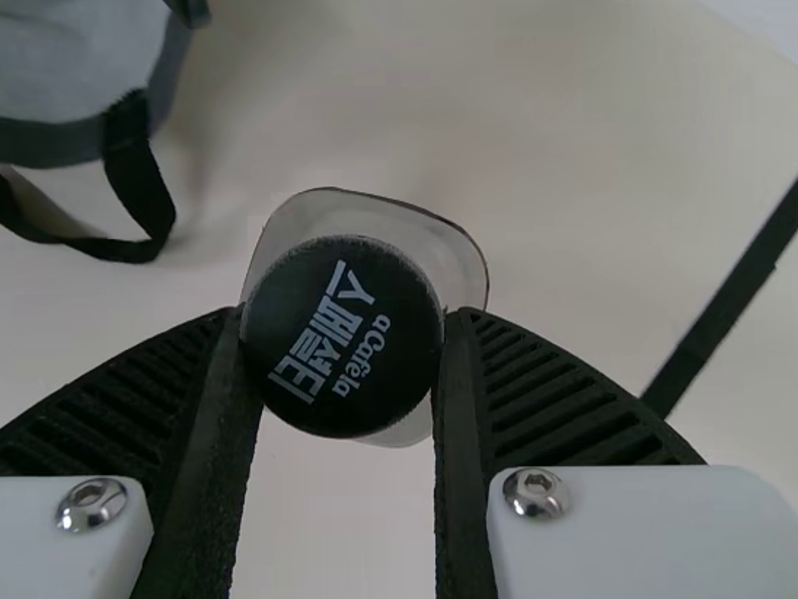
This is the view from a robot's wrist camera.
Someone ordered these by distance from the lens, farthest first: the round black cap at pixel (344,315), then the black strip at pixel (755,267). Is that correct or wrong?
wrong
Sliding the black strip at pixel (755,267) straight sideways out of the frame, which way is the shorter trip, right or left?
right
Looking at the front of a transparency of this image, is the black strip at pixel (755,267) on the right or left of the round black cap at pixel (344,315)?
right
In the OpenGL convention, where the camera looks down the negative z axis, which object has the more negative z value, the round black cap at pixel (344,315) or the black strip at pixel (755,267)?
the black strip
